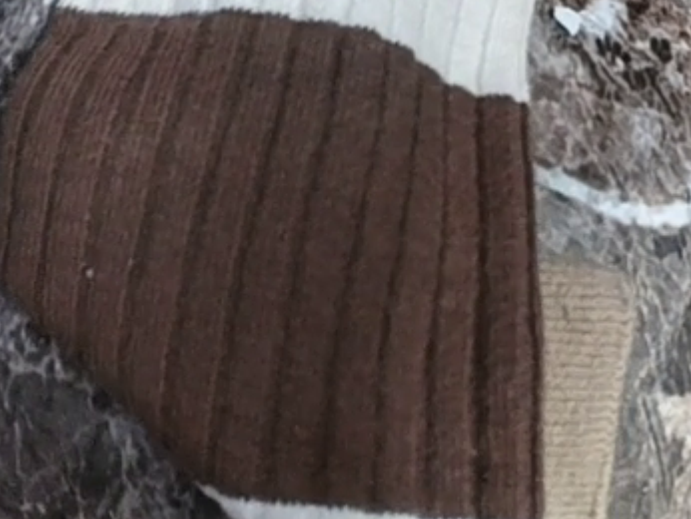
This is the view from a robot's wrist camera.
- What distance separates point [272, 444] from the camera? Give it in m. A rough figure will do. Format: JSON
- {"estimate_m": 0.08}
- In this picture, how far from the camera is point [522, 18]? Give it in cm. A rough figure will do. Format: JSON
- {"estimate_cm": 11}
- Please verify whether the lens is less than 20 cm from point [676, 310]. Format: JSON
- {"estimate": true}
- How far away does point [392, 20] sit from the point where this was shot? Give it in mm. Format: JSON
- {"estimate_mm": 96}
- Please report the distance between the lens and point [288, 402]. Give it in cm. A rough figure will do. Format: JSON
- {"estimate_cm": 8}
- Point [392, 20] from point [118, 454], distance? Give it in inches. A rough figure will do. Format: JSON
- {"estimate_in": 3}
